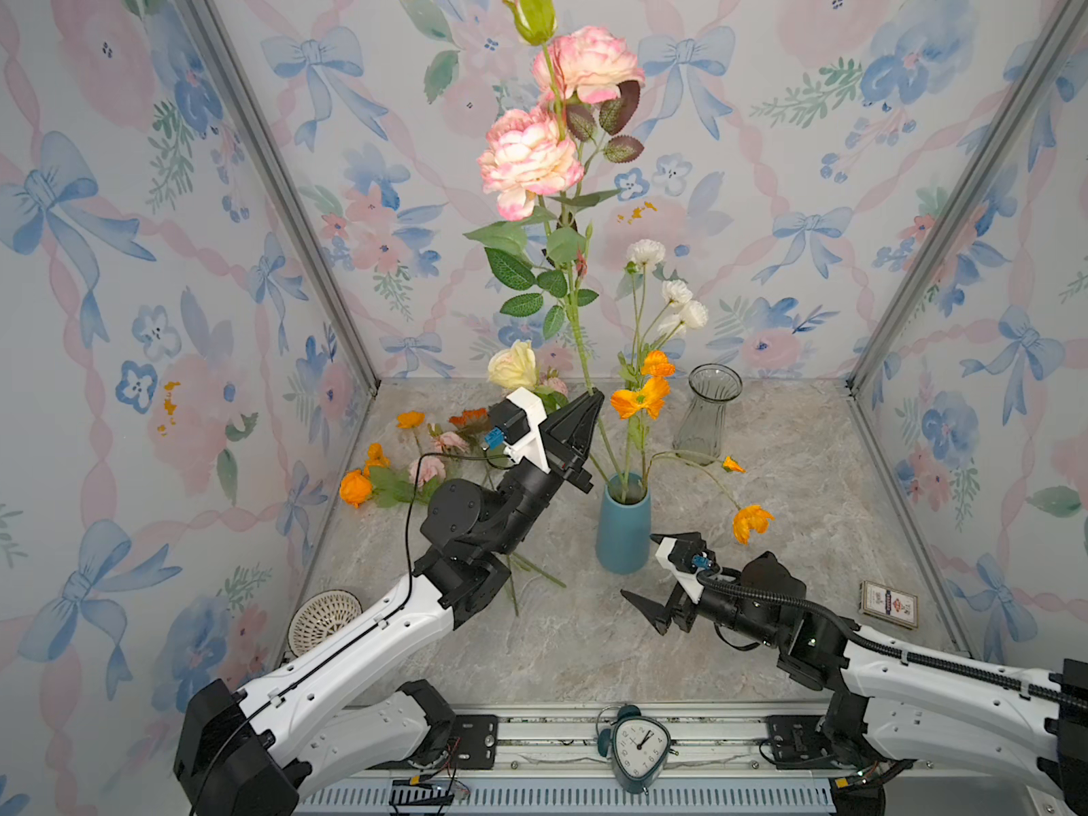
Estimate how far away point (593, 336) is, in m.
1.18
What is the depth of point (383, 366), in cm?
124.2
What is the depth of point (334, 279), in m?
1.04
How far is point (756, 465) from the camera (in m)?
1.08
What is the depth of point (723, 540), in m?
0.97
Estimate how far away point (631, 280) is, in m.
1.06
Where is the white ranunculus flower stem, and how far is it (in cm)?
(676, 310), 76.9 cm
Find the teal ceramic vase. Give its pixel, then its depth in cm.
(625, 507), 77.4 cm
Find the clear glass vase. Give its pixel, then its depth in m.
(698, 436), 1.114 m
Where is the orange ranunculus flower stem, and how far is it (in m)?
(358, 485), 0.996 m
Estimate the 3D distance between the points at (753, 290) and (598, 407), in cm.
67.1
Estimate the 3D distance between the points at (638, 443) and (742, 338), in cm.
59.8
